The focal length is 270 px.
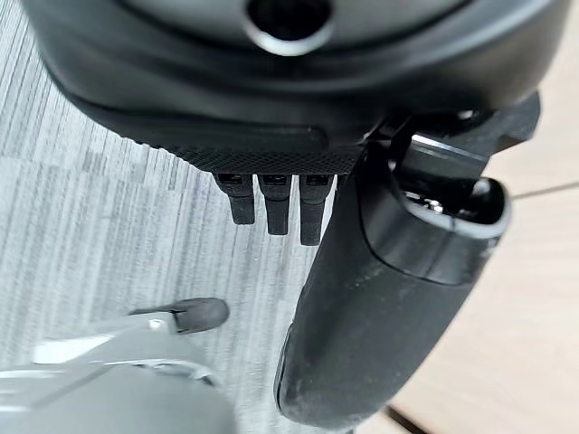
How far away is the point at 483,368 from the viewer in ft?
1.503

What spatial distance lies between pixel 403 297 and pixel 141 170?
0.610 metres

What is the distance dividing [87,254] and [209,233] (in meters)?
0.216

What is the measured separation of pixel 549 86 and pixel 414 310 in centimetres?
57.5

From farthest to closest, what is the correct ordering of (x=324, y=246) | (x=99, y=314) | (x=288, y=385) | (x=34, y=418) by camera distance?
1. (x=99, y=314)
2. (x=34, y=418)
3. (x=288, y=385)
4. (x=324, y=246)

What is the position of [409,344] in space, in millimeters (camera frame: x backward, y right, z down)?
(-66, 26, 28)

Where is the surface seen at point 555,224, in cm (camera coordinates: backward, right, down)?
(-40.3, 36.9, -0.5)

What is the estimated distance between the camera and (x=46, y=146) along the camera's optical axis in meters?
0.497

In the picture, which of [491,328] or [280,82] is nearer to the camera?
[280,82]

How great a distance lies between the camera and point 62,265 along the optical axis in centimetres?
49.4

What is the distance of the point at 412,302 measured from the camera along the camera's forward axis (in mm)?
60

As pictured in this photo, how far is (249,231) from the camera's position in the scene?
617mm

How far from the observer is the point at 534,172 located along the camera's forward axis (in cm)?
43.3

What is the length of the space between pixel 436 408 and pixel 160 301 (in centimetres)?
57.3

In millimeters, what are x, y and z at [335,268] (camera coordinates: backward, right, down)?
(-65, 8, 9)

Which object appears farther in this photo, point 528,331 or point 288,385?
point 528,331

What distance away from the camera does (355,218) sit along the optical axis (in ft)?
0.194

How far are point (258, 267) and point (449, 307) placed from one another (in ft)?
1.898

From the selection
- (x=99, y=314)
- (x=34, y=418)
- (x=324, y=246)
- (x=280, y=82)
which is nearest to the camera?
(x=280, y=82)

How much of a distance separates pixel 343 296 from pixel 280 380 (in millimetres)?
54

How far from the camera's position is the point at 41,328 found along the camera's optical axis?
1.561ft

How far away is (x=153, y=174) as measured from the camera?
21.83 inches

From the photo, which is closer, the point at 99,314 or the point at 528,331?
the point at 528,331
